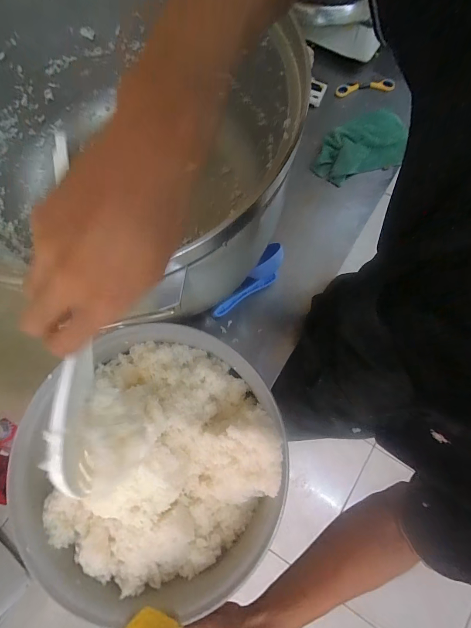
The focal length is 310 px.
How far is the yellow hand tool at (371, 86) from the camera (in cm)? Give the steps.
Edge pixels: (334, 91), (395, 84)
Actual size across the line of sight ≈ 16.2 cm
Size in the image = √((395 - 334)² + (91 - 84)²) = 61 px
Depth = focal length · actual size / size in the image = 310 · 16.2 / 61 = 82.3 cm
